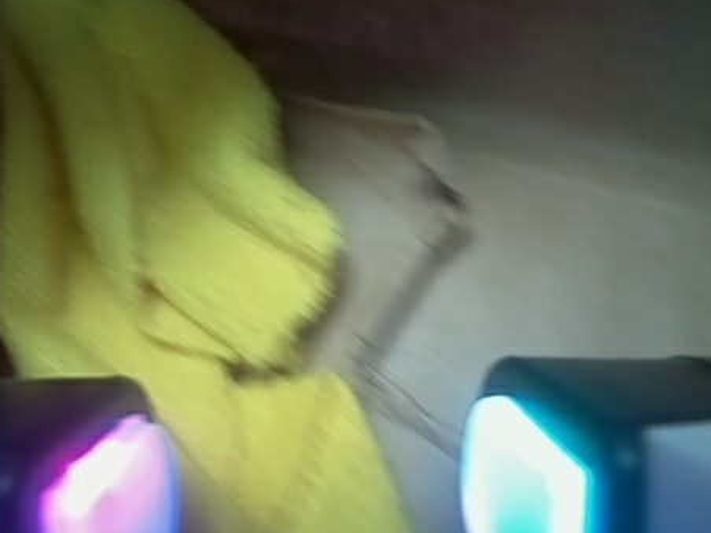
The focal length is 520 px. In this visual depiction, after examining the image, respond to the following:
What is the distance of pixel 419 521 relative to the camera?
0.311ft

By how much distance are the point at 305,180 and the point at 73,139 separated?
0.05 meters

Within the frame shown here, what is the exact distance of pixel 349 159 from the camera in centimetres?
12.1

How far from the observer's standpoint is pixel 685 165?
11.2 cm

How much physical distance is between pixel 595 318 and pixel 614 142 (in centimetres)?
4.0

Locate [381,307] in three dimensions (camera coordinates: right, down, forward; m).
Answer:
(0.005, 0.008, 0.109)

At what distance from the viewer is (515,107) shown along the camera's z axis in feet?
0.39

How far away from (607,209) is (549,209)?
12 mm

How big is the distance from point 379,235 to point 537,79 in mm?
49

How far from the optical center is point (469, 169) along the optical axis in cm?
11.8

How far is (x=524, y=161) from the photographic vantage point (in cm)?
11.7

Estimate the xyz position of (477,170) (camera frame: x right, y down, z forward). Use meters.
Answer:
(0.027, -0.021, 0.118)

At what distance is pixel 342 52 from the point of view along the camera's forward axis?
0.12 metres

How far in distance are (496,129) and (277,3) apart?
2.34 inches

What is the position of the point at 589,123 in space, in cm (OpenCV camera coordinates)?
(5.1, -3.1, 11.6)

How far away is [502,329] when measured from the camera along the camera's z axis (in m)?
0.11

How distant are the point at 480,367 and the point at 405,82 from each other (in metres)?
0.07

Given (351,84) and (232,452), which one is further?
(351,84)

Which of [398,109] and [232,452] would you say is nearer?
[232,452]

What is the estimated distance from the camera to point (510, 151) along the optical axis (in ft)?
0.39
